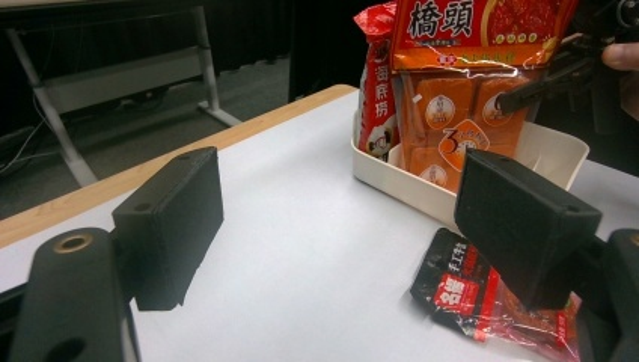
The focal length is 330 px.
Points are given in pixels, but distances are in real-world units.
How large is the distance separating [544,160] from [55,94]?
5.626 feet

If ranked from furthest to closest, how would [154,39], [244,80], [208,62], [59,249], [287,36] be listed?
[287,36] > [244,80] > [154,39] > [208,62] > [59,249]

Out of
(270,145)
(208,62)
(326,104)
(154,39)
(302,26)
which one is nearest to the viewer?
(270,145)

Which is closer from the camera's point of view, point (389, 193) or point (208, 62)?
point (389, 193)

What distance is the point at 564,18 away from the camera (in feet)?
1.071

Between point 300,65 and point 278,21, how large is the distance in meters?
1.190

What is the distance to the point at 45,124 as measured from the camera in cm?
169.4

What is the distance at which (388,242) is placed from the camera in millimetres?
352

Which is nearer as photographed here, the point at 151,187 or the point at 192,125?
the point at 151,187

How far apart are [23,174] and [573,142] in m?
1.935

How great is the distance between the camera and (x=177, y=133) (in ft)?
5.783

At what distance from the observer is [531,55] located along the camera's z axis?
33.8 cm

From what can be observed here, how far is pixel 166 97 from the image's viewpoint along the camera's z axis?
6.939 ft

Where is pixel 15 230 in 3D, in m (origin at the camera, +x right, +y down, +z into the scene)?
(-0.328, 0.054, 0.352)

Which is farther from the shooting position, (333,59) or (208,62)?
(208,62)

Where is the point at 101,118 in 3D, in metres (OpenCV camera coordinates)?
(-1.243, -0.357, 1.864)

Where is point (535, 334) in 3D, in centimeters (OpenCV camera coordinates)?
(17.7, 12.5, 26.3)

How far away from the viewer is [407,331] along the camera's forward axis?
27.4 centimetres

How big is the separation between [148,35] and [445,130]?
198.8 centimetres

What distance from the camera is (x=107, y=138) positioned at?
1706mm

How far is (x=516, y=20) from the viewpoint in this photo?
1.068 ft

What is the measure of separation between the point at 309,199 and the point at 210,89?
1.609 meters

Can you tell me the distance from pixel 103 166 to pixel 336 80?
1164mm
